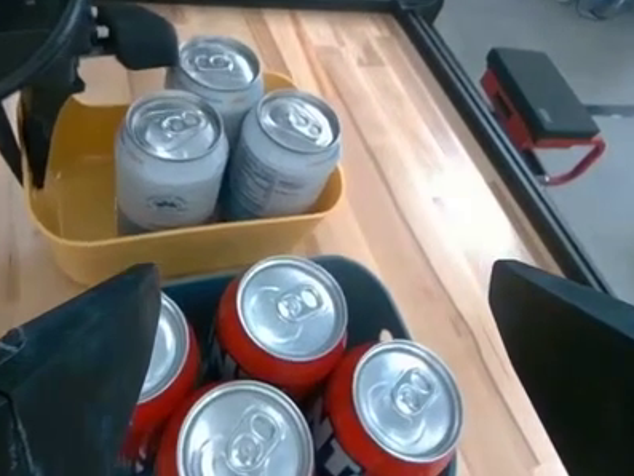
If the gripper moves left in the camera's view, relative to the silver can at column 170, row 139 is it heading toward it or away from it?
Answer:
toward it
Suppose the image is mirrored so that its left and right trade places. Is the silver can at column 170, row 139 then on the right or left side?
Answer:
right
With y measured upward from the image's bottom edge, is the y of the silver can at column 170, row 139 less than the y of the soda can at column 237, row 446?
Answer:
no
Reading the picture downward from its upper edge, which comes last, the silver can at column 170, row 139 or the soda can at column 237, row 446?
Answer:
the soda can
